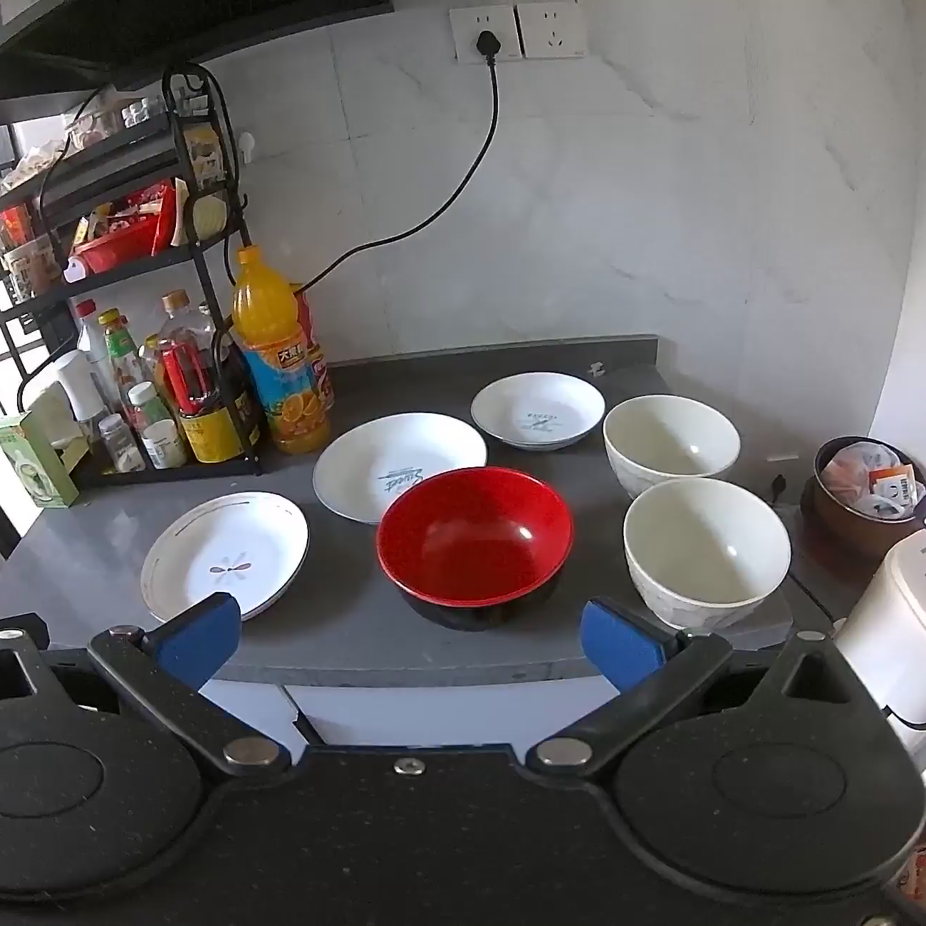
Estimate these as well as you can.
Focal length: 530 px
**Question:** Scanning this image left to right, as in English, would you reach the white bowl located at (705, 545) after or before the centre?
(a) after (b) before
**Answer:** a

**Question:** If a pan meant to centre the black rack located at (147, 152) went the right way but far too far, which edge of the view would the black rack located at (147, 152) drift toward, left or right?
(a) right (b) left
**Answer:** a

